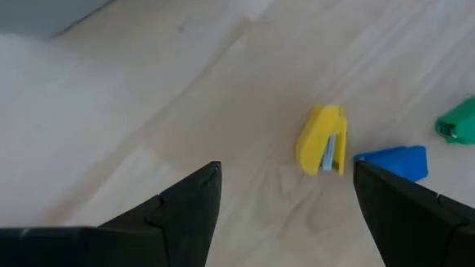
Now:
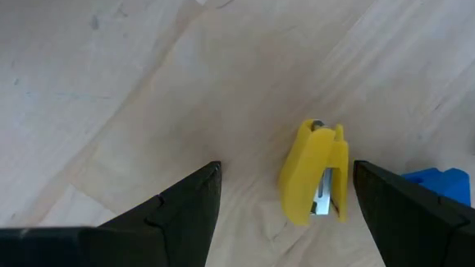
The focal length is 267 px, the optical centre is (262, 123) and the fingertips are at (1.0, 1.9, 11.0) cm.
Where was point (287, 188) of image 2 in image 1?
[303, 147]
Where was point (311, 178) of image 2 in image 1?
[320, 142]
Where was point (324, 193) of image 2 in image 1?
[329, 152]
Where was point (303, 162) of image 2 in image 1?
[316, 128]
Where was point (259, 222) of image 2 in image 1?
[278, 180]
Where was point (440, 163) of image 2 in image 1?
[407, 141]
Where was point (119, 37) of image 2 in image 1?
[192, 42]
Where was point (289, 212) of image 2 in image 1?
[304, 164]
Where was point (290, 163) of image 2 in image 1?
[306, 131]
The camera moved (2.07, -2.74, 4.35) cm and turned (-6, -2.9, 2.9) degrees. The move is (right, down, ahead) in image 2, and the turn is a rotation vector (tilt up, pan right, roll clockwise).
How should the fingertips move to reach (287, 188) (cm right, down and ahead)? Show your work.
In image 1: (303, 147)
Lens distortion: small
Corrected for the turn = (303, 147) rotated by (6, 2.9, -2.9) degrees = (317, 117)
Shift in y = 117 - 188 = -71 px
Pixels from centre = 117 - 123 = -6 px
Depth = (focal length × move down - pixels from centre × move ahead) / shift = (267 × (-2.74) - (-6) × 4.35) / (-71) = (-731.58 - (-26.1)) / (-71) = -705.48 / (-71) = 9.9 cm
Right of the camera = (x - centre x) × depth / focal length = (287 - 262) × 9.9 / 267 = 0.9 cm
Down from the camera = (y - centre y) × depth / focal length = (188 - 123) × 9.9 / 267 = 2.4 cm
From the fingertips = (right, down, depth) - fingertips = (0.9, 2.4, 9.9) - (1.0, 1.9, 11.0) = (-0.1, 0.5, -1.1) cm
Between the fingers? yes
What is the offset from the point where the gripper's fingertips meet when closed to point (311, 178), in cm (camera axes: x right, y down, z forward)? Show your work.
In image 1: (320, 142)
Lens distortion: small
Corrected for the turn = (320, 142) rotated by (6, 2.9, -2.9) degrees = (334, 111)
Shift in y = 111 - 178 = -67 px
Pixels from centre = 111 - 123 = -12 px
Depth = (focal length × move down - pixels from centre × move ahead) / shift = (267 × (-2.74) - (-12) × 4.35) / (-67) = (-731.58 - (-52.2)) / (-67) = -679.38 / (-67) = 10.1 cm
Right of the camera = (x - centre x) × depth / focal length = (311 - 262) × 10.1 / 267 = 1.9 cm
Down from the camera = (y - centre y) × depth / focal length = (178 - 123) × 10.1 / 267 = 2.1 cm
From the fingertips = (right, down, depth) - fingertips = (1.9, 2.1, 10.1) - (1.0, 1.9, 11.0) = (0.9, 0.2, -0.9) cm
Between the fingers? yes
